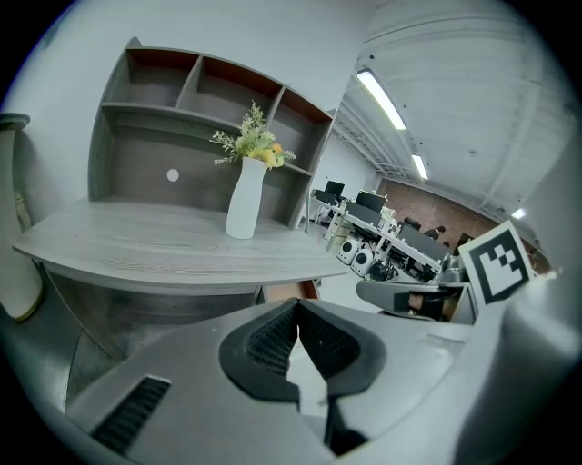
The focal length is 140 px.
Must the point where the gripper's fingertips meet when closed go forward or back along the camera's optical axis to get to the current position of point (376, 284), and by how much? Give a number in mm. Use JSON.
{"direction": "forward", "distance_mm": 32}

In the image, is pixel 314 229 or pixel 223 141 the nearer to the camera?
pixel 223 141

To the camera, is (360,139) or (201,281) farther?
(360,139)

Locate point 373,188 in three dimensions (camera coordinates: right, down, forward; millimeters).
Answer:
(3266, -1756, 4986)

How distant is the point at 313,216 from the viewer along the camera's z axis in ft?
14.528

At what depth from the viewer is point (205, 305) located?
0.559 metres

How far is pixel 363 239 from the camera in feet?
10.191

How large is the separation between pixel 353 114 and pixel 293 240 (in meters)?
3.285

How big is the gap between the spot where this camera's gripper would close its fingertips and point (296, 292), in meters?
0.389

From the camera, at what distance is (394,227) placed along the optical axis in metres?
2.113

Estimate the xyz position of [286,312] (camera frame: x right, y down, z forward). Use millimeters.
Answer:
(-4, 57, 87)

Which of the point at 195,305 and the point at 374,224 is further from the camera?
the point at 374,224

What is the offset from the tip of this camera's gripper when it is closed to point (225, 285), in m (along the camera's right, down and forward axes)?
(-0.138, 0.051, 0.129)

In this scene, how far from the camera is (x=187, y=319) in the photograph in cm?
47.4

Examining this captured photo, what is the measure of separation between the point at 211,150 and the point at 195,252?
1.419 feet

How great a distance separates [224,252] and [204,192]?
1.173ft

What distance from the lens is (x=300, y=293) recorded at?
1.527 ft

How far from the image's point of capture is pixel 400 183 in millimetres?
4302

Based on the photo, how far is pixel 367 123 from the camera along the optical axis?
236.3 centimetres

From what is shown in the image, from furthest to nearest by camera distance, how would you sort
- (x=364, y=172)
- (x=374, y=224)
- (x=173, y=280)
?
(x=364, y=172) > (x=374, y=224) > (x=173, y=280)

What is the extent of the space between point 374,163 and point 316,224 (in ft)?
9.700

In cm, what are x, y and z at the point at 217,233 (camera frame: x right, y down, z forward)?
(-22.9, 0.7, 39.0)

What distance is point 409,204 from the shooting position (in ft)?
13.241

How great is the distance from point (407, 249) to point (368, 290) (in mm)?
2154

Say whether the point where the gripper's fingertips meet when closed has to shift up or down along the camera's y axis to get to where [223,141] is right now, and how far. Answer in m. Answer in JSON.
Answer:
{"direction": "up", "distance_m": 0.289}

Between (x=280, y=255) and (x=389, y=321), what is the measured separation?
36.1 centimetres

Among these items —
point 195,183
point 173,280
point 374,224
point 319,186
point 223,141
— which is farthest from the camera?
point 319,186
